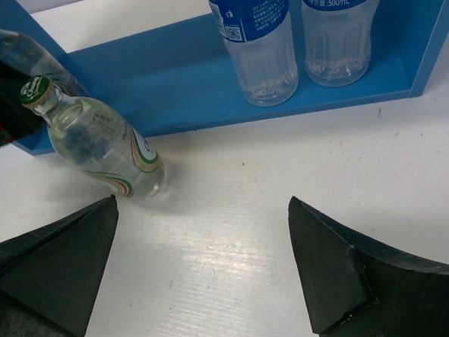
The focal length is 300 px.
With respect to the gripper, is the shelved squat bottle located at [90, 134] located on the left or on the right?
left
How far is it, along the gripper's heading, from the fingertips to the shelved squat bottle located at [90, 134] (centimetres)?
9.9 centimetres
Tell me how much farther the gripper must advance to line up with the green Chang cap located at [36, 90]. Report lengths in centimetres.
10.0 centimetres
